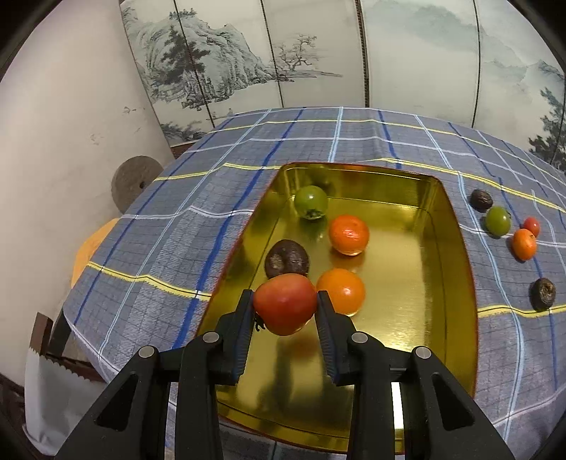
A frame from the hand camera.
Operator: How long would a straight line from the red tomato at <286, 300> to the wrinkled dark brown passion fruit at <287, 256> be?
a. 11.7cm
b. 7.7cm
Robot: b. 7.7cm
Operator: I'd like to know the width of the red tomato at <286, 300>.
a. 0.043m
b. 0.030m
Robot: b. 0.030m
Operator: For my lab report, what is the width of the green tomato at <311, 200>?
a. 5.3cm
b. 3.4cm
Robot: b. 3.4cm
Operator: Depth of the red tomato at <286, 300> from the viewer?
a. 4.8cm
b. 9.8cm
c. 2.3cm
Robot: b. 9.8cm
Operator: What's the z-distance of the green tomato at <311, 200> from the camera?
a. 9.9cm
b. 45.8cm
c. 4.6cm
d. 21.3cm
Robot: d. 21.3cm
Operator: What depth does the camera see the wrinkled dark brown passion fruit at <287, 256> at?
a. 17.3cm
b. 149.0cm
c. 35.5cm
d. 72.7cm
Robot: a. 17.3cm
